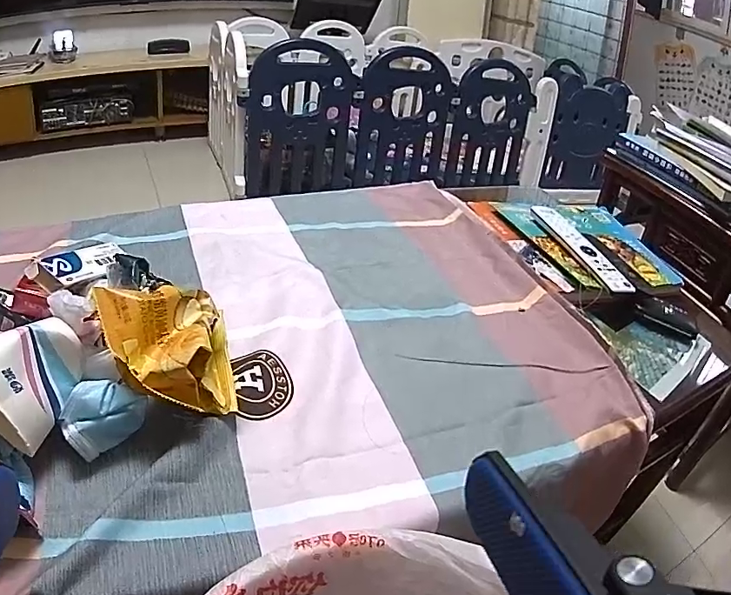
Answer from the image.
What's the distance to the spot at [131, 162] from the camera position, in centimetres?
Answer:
That's 206.9 centimetres.
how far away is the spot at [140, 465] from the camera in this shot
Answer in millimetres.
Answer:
It's 354 millimetres away.
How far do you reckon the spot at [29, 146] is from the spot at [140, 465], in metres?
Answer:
It's about 2.414 metres.
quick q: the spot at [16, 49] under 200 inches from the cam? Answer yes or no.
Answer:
Yes
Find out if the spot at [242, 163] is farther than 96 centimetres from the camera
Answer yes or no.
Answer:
Yes
